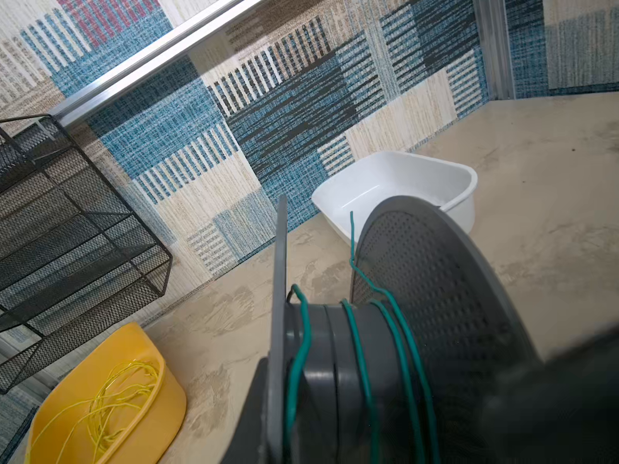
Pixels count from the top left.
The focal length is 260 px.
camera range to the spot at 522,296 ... 258 mm
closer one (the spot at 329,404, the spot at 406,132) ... the spot at 329,404
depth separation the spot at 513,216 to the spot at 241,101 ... 158 mm
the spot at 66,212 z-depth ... 455 mm
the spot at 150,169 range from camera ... 479 mm
